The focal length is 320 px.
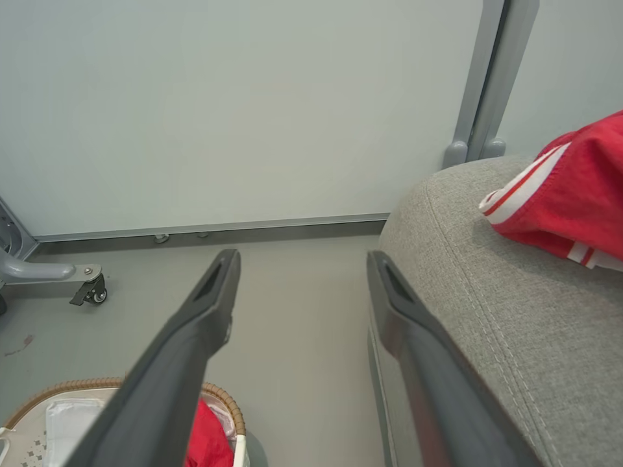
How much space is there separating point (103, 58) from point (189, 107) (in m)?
0.146

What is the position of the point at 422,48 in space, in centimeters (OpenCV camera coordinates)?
(17.2, -28.7, 49.3)

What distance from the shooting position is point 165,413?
5.9cm

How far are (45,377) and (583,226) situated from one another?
0.765 metres

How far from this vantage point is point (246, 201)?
2.175ft

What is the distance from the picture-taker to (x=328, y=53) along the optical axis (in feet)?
1.606

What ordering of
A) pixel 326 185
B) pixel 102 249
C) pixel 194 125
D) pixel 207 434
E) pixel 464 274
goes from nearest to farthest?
pixel 464 274, pixel 207 434, pixel 194 125, pixel 326 185, pixel 102 249

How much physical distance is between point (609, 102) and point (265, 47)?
0.600 meters

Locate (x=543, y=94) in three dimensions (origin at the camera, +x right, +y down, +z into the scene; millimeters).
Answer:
(393, -236, 546)

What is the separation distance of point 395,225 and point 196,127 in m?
0.400

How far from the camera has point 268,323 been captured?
591 millimetres

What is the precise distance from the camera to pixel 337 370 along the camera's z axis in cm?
52.1

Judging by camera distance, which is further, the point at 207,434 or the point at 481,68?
the point at 481,68

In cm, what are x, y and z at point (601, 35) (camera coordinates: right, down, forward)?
(44.9, -30.7, 48.8)

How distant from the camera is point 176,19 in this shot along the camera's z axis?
1.452 feet

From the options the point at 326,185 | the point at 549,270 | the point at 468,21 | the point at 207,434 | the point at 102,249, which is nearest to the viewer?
the point at 549,270

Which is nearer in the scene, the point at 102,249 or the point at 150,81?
the point at 150,81

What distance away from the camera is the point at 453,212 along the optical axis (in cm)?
29.6

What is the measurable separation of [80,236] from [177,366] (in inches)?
32.20

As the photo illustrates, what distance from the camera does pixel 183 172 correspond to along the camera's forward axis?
0.609m

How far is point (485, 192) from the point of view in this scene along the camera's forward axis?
29.8 centimetres

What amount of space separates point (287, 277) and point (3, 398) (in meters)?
0.554

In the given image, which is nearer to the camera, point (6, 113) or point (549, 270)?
point (549, 270)
